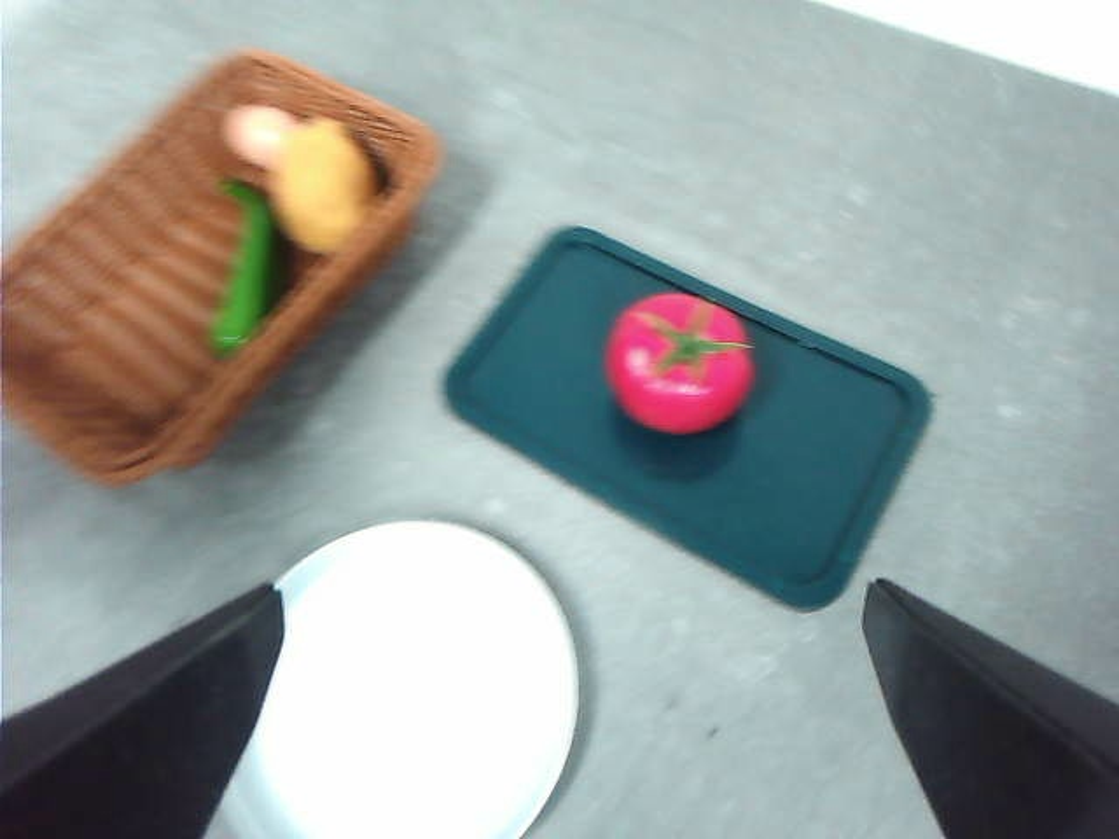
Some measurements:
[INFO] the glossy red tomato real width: 8.0 centimeters
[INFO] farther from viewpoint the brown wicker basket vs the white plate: the brown wicker basket
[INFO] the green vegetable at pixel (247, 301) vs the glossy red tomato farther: the green vegetable
